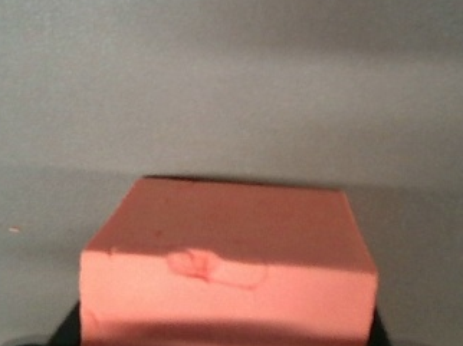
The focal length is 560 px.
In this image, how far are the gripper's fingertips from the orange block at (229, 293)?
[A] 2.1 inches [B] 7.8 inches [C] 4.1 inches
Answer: [A]
